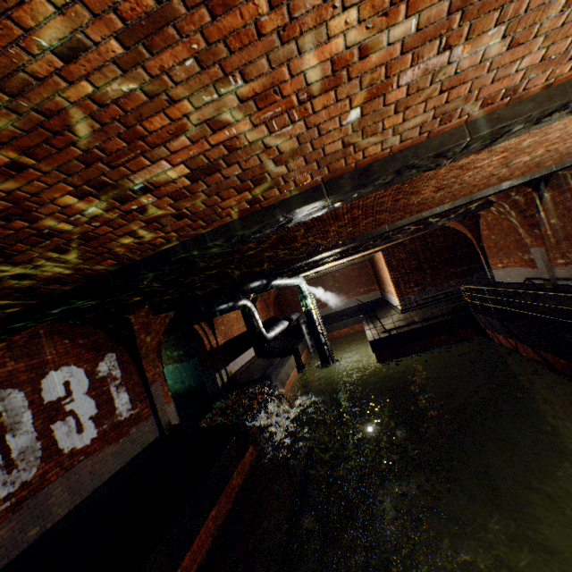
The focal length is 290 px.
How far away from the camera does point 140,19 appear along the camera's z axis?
1129mm

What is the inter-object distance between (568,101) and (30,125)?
12.1 feet

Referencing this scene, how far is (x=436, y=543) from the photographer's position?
9.03 meters

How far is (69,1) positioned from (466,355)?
16679mm

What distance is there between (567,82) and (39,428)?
955 centimetres

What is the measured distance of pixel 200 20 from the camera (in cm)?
120

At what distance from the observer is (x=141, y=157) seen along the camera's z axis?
183 cm

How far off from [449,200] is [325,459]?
1312 cm

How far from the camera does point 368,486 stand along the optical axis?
12.1 meters

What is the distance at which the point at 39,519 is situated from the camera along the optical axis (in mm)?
5578

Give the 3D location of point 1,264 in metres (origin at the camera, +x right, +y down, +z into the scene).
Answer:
(-2.52, -0.19, 2.53)

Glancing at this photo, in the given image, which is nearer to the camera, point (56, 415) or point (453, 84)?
point (453, 84)

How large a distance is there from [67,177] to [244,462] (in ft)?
30.7

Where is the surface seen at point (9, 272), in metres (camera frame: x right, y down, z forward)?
(-2.59, -0.13, 2.68)

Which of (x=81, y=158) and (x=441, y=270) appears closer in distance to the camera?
(x=81, y=158)

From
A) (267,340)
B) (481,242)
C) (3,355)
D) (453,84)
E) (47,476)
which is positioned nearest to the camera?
(453,84)

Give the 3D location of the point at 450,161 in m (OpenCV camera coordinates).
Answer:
(1.65, -1.25, 2.86)

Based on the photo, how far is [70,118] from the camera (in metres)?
1.45

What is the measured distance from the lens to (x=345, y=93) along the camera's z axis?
5.90 ft

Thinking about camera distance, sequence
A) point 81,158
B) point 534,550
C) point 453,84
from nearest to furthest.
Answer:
point 81,158 → point 453,84 → point 534,550

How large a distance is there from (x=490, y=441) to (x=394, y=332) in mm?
5832

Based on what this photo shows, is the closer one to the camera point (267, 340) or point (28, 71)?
point (28, 71)

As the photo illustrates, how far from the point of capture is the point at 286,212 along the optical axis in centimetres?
275
